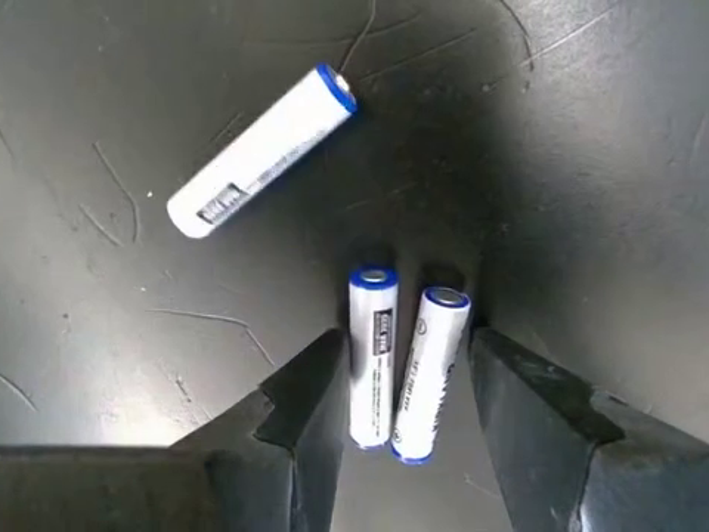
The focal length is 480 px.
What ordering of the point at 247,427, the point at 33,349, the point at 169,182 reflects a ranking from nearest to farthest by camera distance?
the point at 247,427 → the point at 169,182 → the point at 33,349

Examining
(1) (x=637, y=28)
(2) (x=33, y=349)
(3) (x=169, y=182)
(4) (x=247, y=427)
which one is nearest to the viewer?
(4) (x=247, y=427)

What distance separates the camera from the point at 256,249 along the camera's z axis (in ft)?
0.360

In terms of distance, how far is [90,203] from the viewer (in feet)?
0.364

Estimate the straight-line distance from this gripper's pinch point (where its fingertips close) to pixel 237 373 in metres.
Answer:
0.046

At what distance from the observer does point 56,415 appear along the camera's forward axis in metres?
0.140

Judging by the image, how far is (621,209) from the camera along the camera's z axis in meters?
0.096

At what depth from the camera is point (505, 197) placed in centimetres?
9.8

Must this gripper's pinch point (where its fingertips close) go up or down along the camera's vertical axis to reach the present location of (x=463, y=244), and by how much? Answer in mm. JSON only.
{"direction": "up", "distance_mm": 24}

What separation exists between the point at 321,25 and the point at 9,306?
4.25 inches

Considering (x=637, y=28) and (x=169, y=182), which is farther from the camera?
(x=169, y=182)

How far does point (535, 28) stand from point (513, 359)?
6.0cm

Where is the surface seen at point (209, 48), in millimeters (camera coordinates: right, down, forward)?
(-29, -43, 94)

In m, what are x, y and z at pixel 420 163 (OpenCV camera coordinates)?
(0.013, -0.021, 0.097)

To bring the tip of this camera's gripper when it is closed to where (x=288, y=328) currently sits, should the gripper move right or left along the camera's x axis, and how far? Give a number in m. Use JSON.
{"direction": "left", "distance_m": 0.028}

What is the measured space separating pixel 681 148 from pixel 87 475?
0.106m

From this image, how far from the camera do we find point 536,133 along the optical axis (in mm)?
92

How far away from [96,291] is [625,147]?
0.124m

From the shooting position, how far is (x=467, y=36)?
3.44 inches

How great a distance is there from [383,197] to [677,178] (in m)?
0.058

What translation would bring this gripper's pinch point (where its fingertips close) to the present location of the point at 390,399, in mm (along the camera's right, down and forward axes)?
(-3, 13, 5)

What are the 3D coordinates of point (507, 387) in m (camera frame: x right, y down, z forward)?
(0.027, 0.022, 0.084)

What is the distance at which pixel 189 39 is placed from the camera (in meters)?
0.094

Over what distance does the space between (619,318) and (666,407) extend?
0.091ft

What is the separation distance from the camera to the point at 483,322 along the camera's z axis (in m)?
0.109

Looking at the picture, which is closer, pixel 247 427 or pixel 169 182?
pixel 247 427

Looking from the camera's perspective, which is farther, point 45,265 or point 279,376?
point 45,265
